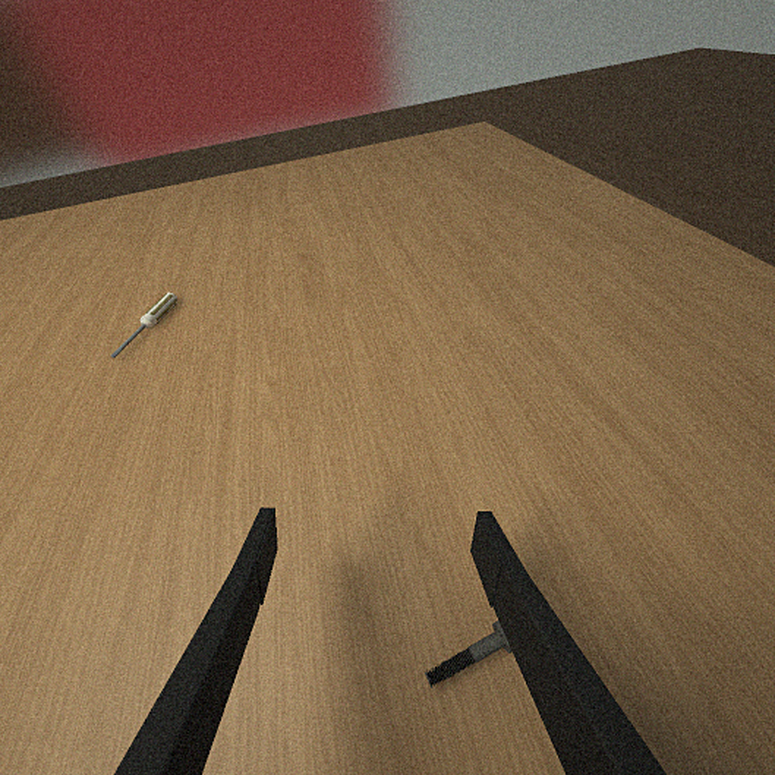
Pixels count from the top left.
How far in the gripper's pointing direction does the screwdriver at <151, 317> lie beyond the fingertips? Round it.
23 centimetres

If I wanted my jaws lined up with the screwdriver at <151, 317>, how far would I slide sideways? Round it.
20 centimetres left

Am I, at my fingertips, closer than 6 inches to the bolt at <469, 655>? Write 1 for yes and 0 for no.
1

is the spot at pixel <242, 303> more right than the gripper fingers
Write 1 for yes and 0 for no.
0

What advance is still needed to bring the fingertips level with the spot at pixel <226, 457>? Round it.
9 centimetres

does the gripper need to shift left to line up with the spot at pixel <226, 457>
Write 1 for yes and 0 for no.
1

